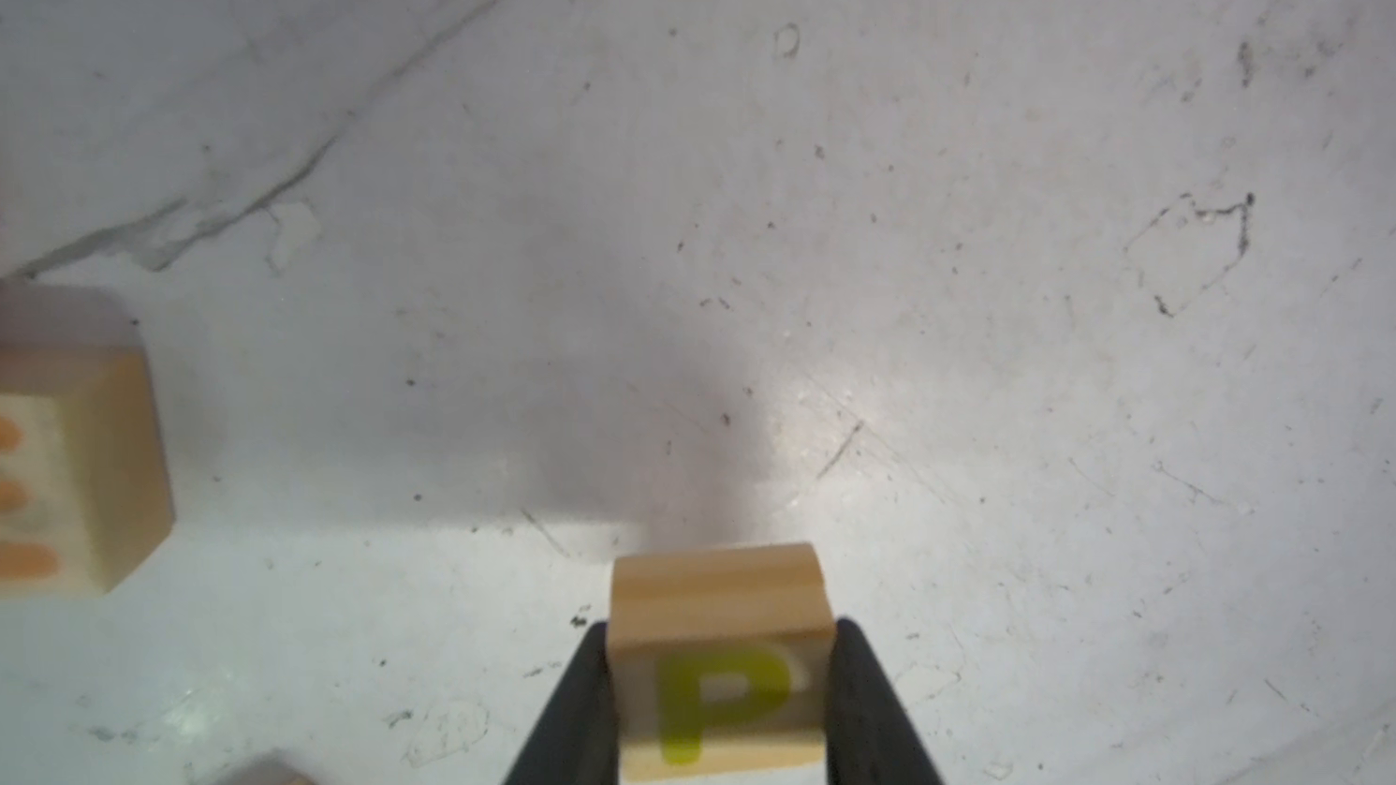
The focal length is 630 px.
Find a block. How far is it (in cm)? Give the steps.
Position in the image: (3, 443)
Edges: (8, 346), (8, 595)
Apparent span = 595 - 346 = 249 px
Physical span ≈ 3.3 cm
Depth = focal length * physical span / apparent span = 630 * 3.3 / 249 = 8.3 cm
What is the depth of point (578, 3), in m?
0.09
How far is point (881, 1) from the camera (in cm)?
9.4
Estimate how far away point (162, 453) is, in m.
0.10
